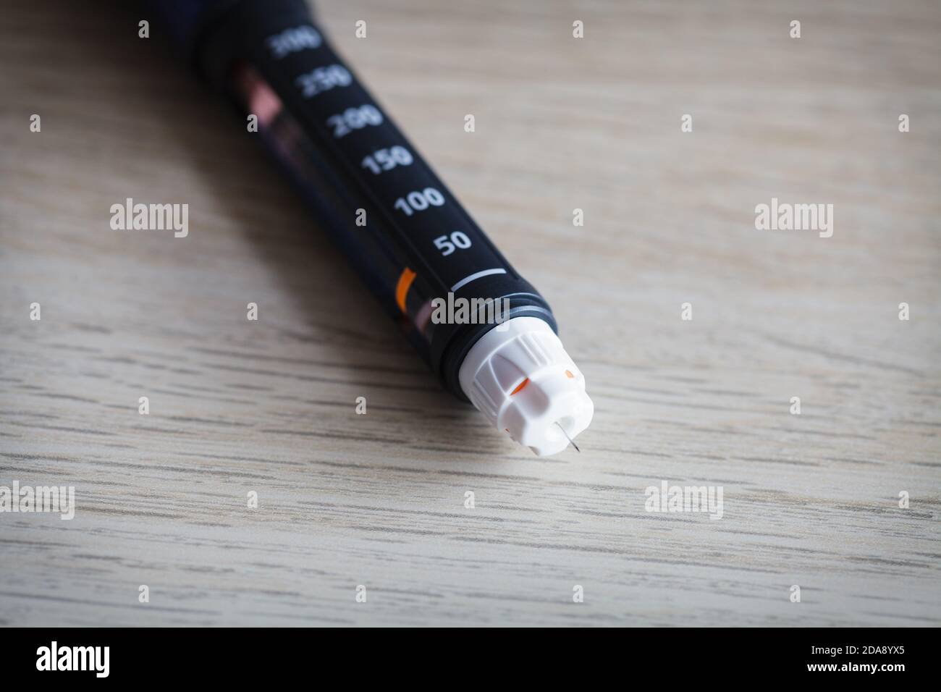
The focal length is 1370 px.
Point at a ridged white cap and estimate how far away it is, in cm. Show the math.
Pixel: (527, 385)
Edges: (483, 334), (572, 438)
Size in the image = √((572 - 483)² + (438 - 334)²) = 137 px
True size ≈ 1.4 cm
Depth = focal length · true size / size in the image = 1370 · 1.4 / 137 = 14.0 cm
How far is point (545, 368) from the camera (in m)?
0.139
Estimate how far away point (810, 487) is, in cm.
14.9
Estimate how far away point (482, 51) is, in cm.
19.2
